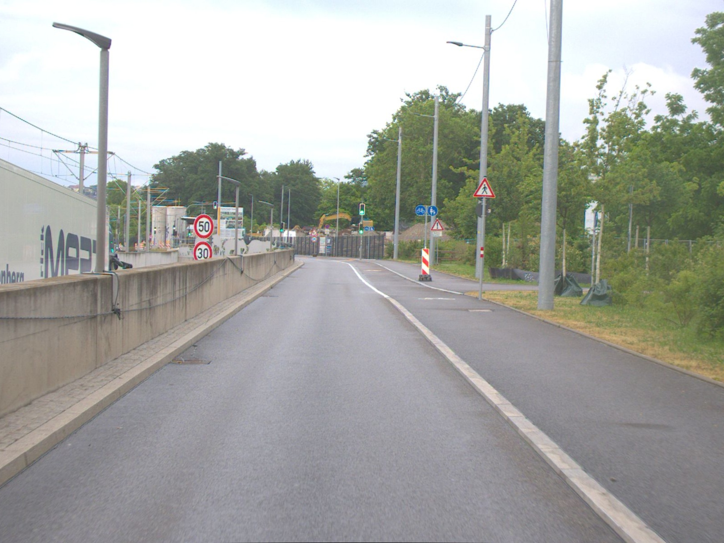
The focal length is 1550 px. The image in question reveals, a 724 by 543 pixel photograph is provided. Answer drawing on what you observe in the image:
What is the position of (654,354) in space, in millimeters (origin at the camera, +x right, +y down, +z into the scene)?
(3834, 1090, 20386)

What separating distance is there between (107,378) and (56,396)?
1981 millimetres

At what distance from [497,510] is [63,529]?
247 centimetres

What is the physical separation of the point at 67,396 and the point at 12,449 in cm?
325

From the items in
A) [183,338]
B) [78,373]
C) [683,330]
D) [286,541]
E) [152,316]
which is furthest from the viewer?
[683,330]

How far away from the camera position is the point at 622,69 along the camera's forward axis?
37.5 meters

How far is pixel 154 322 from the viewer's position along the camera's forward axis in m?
20.3

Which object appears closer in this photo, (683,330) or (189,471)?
(189,471)

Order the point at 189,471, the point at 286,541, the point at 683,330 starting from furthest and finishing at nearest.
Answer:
the point at 683,330 > the point at 189,471 > the point at 286,541

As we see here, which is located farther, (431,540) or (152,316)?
(152,316)

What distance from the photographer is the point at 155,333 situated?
2037cm

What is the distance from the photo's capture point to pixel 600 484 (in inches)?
375

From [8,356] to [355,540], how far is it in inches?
177

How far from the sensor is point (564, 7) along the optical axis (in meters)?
33.5

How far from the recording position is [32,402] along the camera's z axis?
12.4m

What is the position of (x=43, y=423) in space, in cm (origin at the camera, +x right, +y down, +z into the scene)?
(-242, 114, 1173)

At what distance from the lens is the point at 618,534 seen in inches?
325

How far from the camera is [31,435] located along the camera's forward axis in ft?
36.0

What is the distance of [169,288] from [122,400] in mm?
7946

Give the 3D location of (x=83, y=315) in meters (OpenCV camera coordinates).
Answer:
(-2.68, 0.42, 14.89)

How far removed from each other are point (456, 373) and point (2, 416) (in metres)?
7.68

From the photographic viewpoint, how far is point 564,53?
33.7 m

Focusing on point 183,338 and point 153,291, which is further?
point 183,338
